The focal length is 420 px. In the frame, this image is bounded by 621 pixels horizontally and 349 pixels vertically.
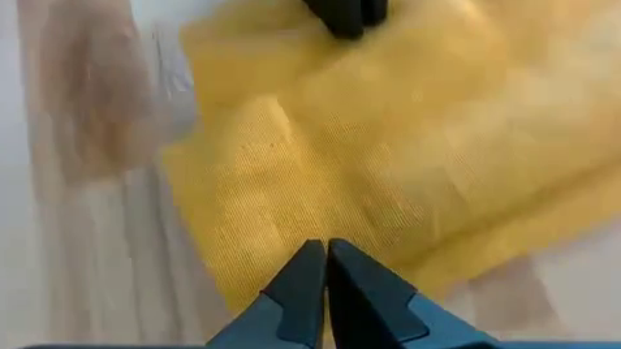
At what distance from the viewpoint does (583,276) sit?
114mm

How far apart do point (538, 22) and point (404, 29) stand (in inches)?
1.66

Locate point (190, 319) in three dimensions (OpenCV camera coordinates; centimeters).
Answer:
(-3.6, 4.3, 12.4)

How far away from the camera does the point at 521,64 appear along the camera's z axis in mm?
135

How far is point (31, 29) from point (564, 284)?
0.213m

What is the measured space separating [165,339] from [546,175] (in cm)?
11.9

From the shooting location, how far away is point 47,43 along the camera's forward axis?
0.169 metres

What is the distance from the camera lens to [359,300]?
0.073m

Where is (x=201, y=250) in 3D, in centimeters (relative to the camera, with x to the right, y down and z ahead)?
(-3.3, 2.3, 12.5)

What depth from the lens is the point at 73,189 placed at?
0.473 ft

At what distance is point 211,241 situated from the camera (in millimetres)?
126

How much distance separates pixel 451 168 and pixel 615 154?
45 mm

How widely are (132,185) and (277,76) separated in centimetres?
6.2

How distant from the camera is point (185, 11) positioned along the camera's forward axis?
0.166 meters

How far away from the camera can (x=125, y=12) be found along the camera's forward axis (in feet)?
0.557

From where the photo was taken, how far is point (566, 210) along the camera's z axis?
12.0 centimetres

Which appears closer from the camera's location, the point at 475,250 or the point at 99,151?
the point at 475,250

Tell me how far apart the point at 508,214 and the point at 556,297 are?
2.5 cm

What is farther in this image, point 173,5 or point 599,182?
point 173,5

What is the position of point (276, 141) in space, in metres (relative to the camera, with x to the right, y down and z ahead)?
(-0.011, -0.010, 0.134)

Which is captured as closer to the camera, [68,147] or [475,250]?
[475,250]
